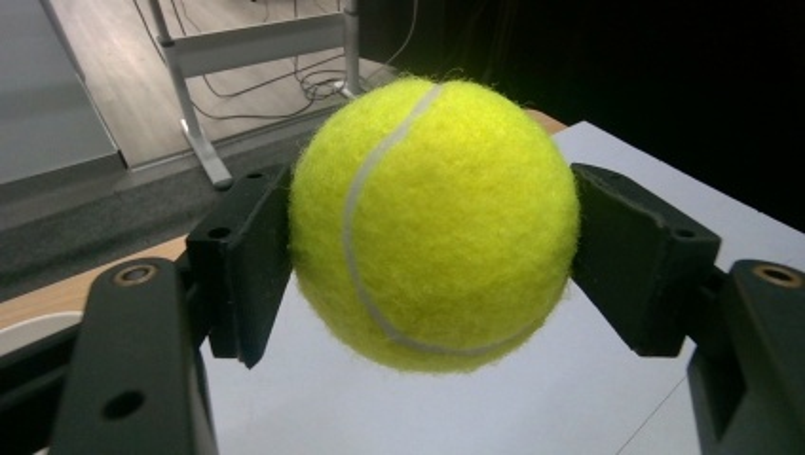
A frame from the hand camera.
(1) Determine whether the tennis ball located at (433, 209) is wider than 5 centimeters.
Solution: yes
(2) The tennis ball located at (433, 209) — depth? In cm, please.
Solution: Looks like 8.4 centimeters.
